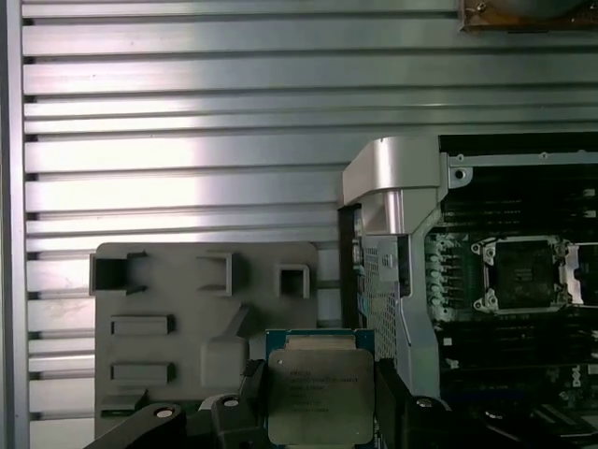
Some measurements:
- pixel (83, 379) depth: 14 in
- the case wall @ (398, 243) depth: 9 in
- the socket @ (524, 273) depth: 14 in
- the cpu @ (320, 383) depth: 6 in
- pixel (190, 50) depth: 15 in
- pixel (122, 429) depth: 4 in
